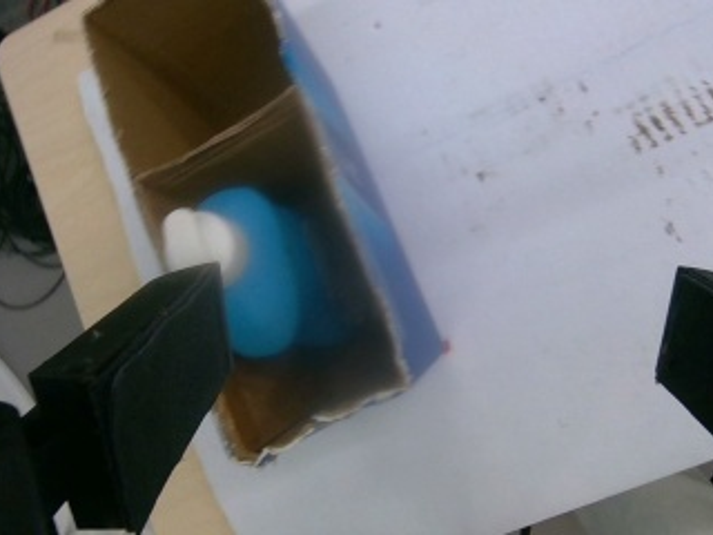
Q1. Estimate the distance from the camera to the bottle. [millimetres] A rough figure will do. Tell me briefly. If something is missing from the image, reply 'NOT_FOUND'.
A1. Approximately 221 millimeters.

Q2. which one closer to camera, the spot at pixel <288, 281> or the spot at pixel <420, 473>? Answer in a sentence.
A2. The nearer one is the spot at pixel <288, 281>.

Q3. Along the viewing direction, how far away is the spot at pixel <573, 23> in millimetres? A rough figure will do. Answer in a sentence.
A3. It's roughly 361 millimeters from the lens.

